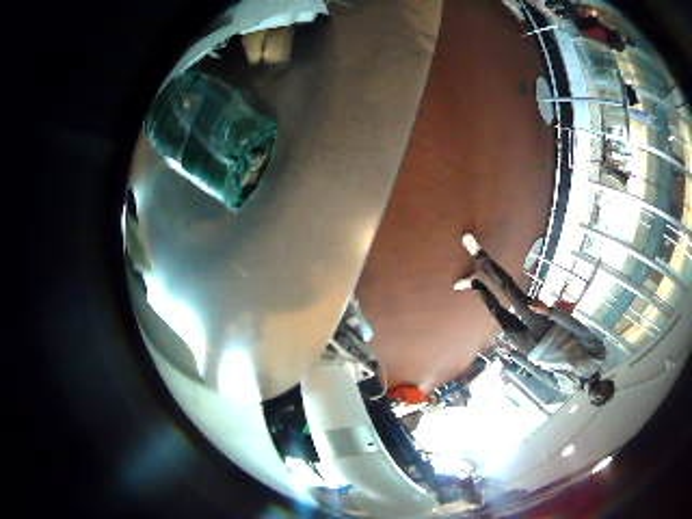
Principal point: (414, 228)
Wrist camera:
Pick the nearer of the point at 277,238 and the point at 541,195. The point at 277,238.
Compute the norm of the vector from the point at 487,213 to the point at 478,150. Around 56 centimetres.
Could you check if the point at 554,150 is closer to the camera than 400 centimetres? (yes/no) Yes.
How far off is the point at 487,213 from whoever took this picture? Around 137 centimetres.
Depth to the point at 494,200, please. Around 136 centimetres.
What distance is the point at 478,150 from the camera at? Around 109 centimetres.
